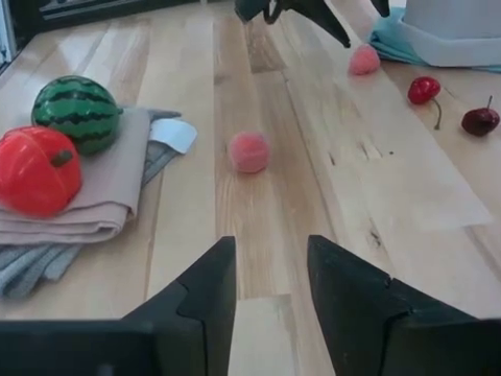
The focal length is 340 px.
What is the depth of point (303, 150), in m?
0.278
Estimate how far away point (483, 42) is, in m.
0.293
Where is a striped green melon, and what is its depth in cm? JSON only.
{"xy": [75, 109], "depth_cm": 24.0}
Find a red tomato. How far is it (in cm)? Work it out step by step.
Position in the image: (31, 166)
Opposite edges: (1, 204), (67, 138)
Size in pixels = √((67 − 1)² + (204 − 138)²) = 93 px
True size ≈ 5.8 cm
Depth = focal length × true size / size in pixels = 340 × 5.8 / 93 = 21.2 cm
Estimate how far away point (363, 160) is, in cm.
26.0
